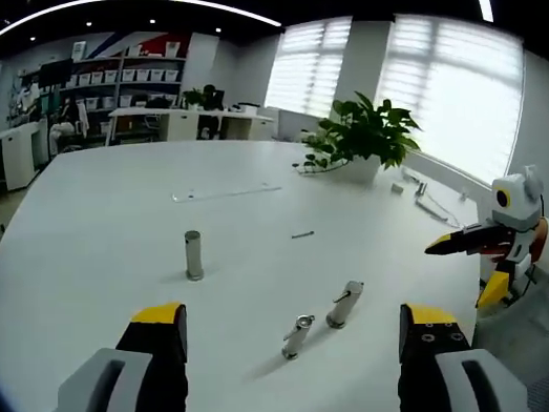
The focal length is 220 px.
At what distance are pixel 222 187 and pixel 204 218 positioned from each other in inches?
6.09

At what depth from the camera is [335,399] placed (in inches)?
5.85

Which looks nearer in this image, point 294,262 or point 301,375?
point 301,375

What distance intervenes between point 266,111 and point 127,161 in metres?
3.71

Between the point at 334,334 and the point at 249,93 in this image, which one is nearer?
the point at 334,334

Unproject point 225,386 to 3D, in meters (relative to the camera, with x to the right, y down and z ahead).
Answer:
(-0.049, 0.165, 0.152)

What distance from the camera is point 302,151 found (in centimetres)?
119.3

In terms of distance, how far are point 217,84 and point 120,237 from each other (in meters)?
5.52

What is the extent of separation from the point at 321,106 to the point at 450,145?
195.7 cm

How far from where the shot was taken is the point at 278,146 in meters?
1.20

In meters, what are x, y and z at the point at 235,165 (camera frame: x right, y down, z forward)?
(-0.130, -0.135, 0.731)

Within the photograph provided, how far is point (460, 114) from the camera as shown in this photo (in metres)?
1.57

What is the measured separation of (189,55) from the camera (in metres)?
4.01

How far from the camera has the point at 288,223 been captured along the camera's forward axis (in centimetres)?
45.0

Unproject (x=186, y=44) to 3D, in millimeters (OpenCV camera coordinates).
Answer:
(-2147, -3773, 3925)

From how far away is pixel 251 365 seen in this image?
17.9 centimetres

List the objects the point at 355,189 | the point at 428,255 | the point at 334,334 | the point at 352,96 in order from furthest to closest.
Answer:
the point at 352,96, the point at 355,189, the point at 428,255, the point at 334,334

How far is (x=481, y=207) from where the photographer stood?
4.992ft

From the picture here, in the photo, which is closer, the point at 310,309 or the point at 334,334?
the point at 334,334

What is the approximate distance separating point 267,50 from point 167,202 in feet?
15.85

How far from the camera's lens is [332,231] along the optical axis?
0.45 m

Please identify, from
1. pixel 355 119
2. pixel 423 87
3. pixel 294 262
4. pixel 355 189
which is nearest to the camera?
pixel 294 262

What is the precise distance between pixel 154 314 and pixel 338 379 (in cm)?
19.6
